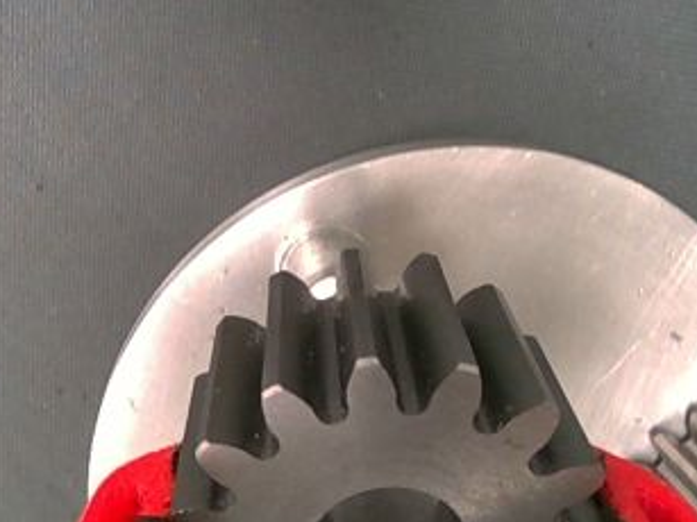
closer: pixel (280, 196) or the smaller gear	the smaller gear
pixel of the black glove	black glove not visible
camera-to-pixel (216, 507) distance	8.1 centimetres
